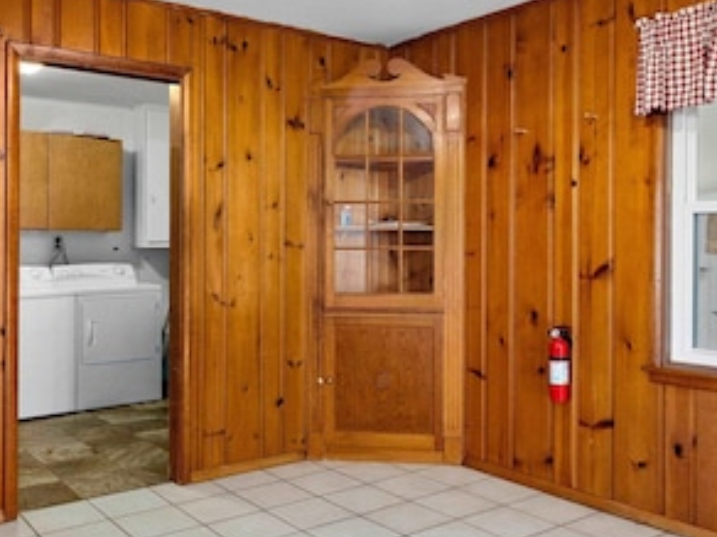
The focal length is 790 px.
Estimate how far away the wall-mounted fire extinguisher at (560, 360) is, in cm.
369.3
